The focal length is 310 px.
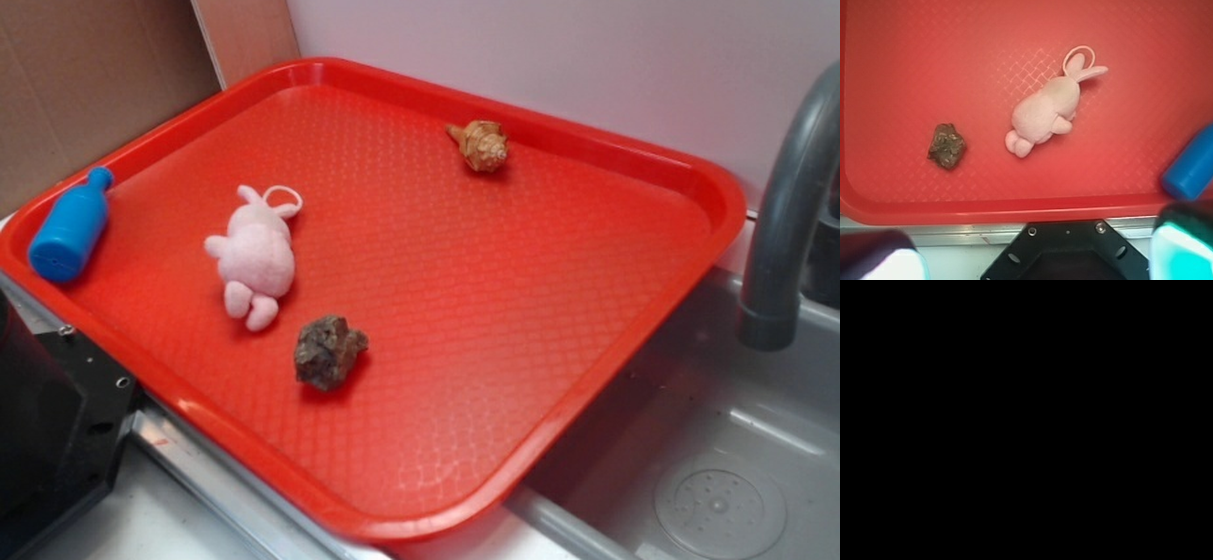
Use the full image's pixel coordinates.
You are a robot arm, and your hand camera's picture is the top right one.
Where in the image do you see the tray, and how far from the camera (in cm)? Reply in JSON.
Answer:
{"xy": [870, 50], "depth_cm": 29.6}

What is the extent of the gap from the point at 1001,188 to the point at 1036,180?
0.032 m

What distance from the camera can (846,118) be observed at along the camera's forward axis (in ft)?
0.956

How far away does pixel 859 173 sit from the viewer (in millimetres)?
288

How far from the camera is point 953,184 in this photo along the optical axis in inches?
11.21

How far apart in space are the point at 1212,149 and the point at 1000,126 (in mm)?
185

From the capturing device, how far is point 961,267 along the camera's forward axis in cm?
28.1

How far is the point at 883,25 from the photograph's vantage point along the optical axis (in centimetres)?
29.8

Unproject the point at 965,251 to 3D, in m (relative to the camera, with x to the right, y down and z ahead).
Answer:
(-0.055, 0.101, 0.282)

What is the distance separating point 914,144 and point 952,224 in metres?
0.081

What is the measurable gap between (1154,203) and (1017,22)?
0.681 ft

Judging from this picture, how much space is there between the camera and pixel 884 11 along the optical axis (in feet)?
0.980

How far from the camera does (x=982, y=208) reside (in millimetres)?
274

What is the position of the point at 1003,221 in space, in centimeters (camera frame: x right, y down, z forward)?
(-2.0, 7.0, 27.0)

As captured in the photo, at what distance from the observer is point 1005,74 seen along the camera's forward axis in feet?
0.952
